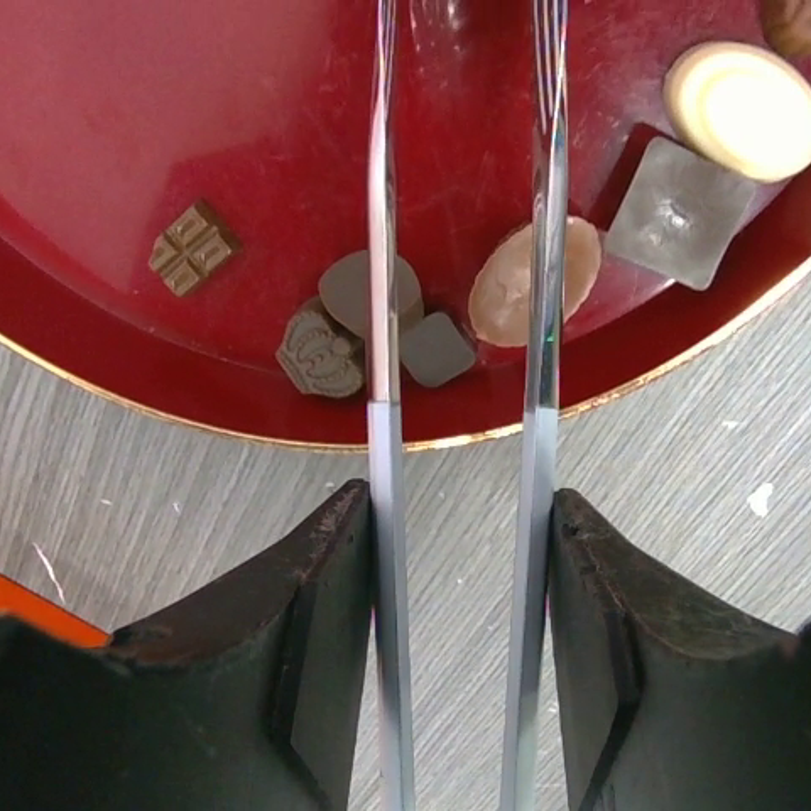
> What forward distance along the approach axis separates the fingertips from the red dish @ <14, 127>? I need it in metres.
0.098
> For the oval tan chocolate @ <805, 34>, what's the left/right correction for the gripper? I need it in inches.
right 2.9
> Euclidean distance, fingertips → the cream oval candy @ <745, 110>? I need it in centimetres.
10.5
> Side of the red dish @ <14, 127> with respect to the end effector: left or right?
left
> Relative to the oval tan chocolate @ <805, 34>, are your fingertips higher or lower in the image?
lower
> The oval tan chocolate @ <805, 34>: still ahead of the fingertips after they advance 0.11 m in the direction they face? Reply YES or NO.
NO
